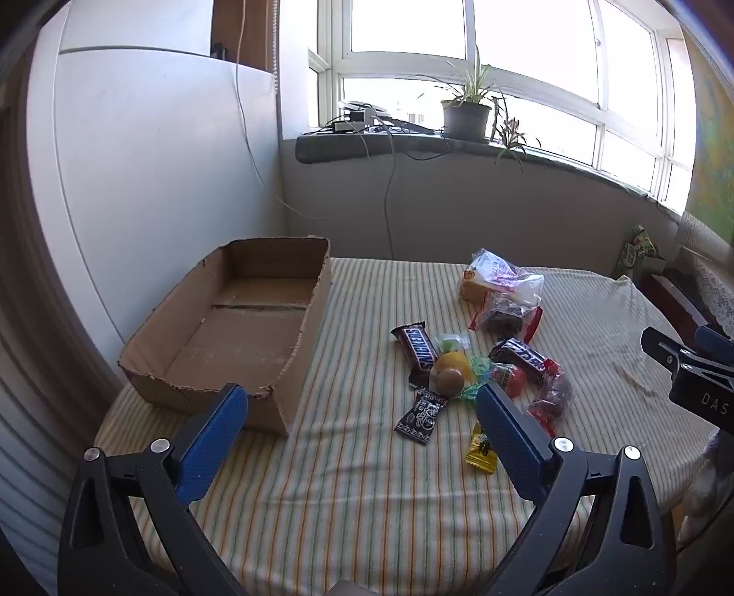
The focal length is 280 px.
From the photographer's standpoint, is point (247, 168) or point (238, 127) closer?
point (238, 127)

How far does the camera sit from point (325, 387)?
250 mm

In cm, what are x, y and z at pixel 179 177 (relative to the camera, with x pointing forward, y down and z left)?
(32.6, -19.0, 27.2)

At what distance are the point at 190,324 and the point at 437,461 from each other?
30.7 centimetres

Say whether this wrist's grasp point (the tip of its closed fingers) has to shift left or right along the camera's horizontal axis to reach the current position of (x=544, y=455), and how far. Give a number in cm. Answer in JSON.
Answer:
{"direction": "right", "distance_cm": 5.1}

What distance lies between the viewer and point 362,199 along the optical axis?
2.399ft

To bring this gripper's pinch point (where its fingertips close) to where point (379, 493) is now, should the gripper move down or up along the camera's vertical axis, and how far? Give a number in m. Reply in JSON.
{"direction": "down", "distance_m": 0.099}

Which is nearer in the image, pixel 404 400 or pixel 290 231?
pixel 404 400

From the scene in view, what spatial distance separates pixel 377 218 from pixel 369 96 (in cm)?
93.2

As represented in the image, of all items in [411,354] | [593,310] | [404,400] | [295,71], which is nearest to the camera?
[404,400]

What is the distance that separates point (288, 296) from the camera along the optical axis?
0.368 m

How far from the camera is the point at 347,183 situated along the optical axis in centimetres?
71.1

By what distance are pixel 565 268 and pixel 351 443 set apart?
0.929m

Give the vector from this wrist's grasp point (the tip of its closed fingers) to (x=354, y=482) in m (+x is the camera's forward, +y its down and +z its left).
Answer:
(0.046, 0.094, 0.005)

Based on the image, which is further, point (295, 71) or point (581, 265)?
point (581, 265)

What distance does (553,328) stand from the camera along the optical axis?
1.028ft

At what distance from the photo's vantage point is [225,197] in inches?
18.37

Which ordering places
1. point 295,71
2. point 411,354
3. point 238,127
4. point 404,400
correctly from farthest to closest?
point 295,71, point 238,127, point 411,354, point 404,400

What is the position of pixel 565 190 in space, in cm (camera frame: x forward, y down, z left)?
(63.2, -34.6, -61.2)

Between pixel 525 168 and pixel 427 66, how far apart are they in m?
0.890

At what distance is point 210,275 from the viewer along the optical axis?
1.153 ft

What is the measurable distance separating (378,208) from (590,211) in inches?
27.47

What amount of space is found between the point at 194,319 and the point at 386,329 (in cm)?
23.8

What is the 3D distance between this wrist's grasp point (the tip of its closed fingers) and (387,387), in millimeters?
130

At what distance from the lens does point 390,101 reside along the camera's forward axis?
117.0cm

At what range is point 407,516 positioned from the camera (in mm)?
153

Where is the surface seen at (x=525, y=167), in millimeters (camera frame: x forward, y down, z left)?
(621, -385, -458)
